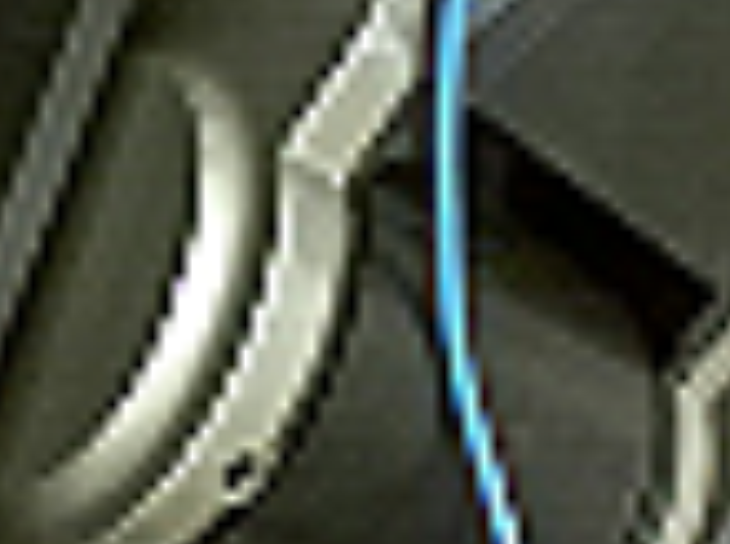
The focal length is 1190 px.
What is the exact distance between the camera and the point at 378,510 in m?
0.24

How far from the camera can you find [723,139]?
0.28 meters

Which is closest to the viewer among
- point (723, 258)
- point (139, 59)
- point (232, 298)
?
point (232, 298)

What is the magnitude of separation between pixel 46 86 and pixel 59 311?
0.04 m

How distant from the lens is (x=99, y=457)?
0.21 metres

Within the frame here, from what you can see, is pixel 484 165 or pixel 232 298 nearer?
pixel 232 298

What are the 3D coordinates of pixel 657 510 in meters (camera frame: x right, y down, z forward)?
(0.070, 0.059, 0.297)

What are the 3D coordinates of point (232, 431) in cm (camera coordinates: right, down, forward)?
(-2.4, 2.8, 21.1)

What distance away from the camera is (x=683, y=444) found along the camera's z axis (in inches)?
12.04

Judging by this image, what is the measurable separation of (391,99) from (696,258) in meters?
0.10

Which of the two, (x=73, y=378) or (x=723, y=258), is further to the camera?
(x=723, y=258)

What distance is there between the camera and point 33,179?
23.7 cm

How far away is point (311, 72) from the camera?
8.72 inches

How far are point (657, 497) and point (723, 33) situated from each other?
0.11 m

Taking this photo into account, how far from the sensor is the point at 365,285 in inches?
8.89

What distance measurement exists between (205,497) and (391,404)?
1.65 inches

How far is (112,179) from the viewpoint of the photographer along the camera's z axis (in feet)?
0.78

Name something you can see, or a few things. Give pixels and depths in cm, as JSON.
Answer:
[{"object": "silvery metal bracket", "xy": [232, 272], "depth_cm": 21.2}]
